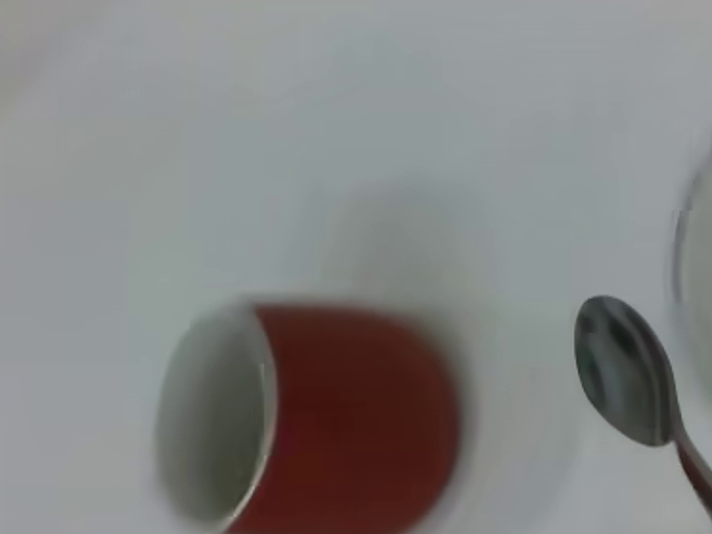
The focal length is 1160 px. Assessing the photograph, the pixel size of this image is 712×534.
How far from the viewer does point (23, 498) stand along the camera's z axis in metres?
0.699

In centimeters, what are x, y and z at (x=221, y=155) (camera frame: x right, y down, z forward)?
(-6.7, -5.5, 58.4)

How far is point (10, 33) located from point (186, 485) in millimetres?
489

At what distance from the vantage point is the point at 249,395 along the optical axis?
0.413 m

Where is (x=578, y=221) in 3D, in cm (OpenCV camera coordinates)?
(7.7, -1.6, 40.2)

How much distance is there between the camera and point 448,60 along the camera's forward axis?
46.5 cm

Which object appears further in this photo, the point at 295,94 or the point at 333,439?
the point at 295,94

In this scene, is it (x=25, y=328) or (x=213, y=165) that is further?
(x=25, y=328)

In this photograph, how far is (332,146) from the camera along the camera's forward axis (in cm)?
51.5

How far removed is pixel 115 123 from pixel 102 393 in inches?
6.09

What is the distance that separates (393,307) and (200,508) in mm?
118

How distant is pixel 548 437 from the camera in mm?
398

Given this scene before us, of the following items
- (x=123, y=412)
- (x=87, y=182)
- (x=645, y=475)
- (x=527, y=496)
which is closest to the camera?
(x=645, y=475)

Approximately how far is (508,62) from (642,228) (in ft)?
0.308

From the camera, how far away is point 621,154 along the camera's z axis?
39.2 cm

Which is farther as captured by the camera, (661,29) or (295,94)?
(295,94)

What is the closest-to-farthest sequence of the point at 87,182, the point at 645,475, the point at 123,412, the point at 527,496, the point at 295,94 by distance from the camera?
the point at 645,475 → the point at 527,496 → the point at 295,94 → the point at 123,412 → the point at 87,182

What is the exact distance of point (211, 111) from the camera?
0.597m

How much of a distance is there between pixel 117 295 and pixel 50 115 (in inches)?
6.25

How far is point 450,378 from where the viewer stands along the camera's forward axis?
0.437 meters

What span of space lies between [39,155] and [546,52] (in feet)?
1.377

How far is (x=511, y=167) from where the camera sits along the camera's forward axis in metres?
0.430

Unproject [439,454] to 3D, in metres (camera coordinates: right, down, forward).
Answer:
(0.030, 0.068, 0.418)
